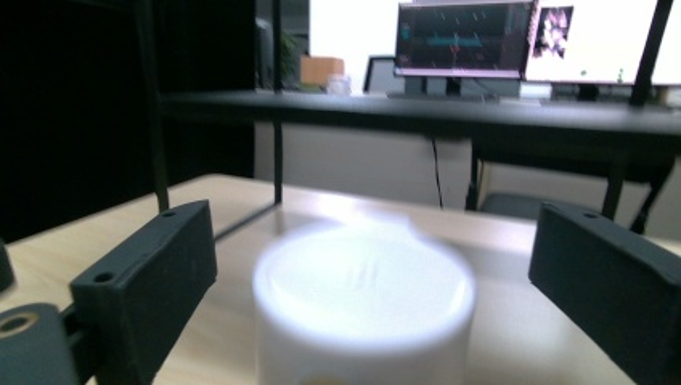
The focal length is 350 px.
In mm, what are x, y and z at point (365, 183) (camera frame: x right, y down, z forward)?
(114, -38, 1542)

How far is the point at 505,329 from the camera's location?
0.239 m

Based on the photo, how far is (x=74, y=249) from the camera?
0.398 meters

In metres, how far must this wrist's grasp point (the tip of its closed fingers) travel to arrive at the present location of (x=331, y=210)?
0.408

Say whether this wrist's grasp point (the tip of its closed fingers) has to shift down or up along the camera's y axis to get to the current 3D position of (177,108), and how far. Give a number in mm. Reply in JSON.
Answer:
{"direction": "up", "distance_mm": 89}

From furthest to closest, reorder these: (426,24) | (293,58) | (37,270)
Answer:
(293,58)
(426,24)
(37,270)

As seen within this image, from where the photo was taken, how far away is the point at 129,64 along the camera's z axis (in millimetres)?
1319

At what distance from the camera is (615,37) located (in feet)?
4.453

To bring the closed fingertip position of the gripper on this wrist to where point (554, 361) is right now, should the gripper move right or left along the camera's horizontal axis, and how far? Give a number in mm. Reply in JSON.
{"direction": "right", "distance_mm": 120}

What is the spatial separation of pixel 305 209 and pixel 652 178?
818 millimetres

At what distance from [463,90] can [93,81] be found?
1.590 metres

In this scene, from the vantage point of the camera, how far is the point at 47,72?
3.461 feet

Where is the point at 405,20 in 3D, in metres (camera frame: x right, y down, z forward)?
(0.315, -0.824, 1.663)

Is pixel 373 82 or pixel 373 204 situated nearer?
pixel 373 204

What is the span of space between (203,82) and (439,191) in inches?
43.02

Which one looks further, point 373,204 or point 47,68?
point 47,68

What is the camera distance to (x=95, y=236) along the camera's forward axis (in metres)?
0.431

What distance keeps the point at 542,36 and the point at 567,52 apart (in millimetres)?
123

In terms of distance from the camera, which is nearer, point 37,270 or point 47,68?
point 37,270

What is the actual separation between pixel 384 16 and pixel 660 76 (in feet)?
7.852

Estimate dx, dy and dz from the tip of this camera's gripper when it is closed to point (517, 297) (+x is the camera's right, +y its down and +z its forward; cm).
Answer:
(13.9, 8.1, 17.6)

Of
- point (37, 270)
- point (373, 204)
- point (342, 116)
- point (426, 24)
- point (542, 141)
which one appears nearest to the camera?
point (542, 141)

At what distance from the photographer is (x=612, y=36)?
136.1cm

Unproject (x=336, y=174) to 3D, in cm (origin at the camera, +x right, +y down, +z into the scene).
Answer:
(-1.4, -8.2, 158.6)

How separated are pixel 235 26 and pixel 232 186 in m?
0.991

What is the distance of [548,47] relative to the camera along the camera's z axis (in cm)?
146.4

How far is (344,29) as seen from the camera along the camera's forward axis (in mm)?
3545
